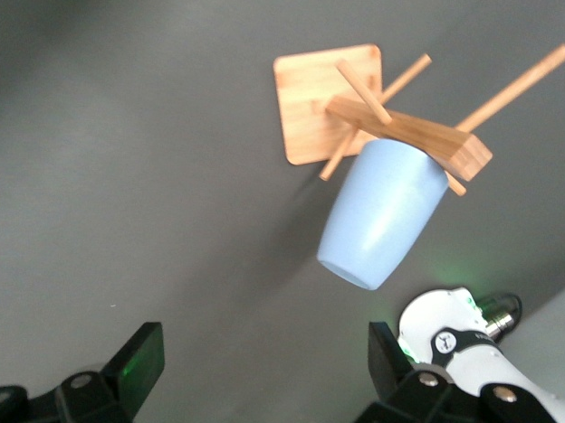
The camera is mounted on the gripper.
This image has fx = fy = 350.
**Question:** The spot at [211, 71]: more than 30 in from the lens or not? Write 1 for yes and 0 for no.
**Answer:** 0

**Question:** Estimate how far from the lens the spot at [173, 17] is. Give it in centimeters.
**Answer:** approx. 47.3 cm

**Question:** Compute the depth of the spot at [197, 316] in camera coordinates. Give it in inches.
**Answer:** approx. 25.8 in

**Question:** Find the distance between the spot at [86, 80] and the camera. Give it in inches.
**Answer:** approx. 19.1 in

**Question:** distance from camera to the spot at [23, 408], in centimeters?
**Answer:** approx. 9.8 cm

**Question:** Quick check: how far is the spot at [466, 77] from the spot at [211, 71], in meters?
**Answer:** approx. 0.403 m

